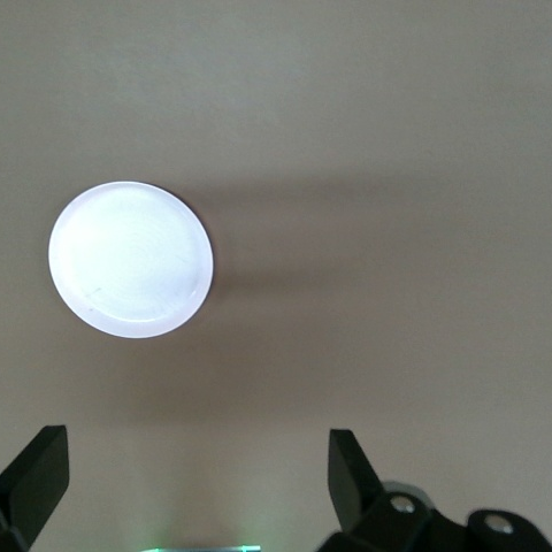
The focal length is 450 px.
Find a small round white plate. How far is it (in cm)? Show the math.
Location: (130, 247)
Endpoints: (50, 259), (212, 259)
Apparent span = 212 − 50 = 162 px
Actual span ≈ 18.5 cm
Distance = focal length × actual span ÷ apparent span = 450 × 18.5 ÷ 162 = 51.4 cm
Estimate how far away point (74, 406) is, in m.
0.58
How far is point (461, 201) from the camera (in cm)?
50.0
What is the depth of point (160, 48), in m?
0.45
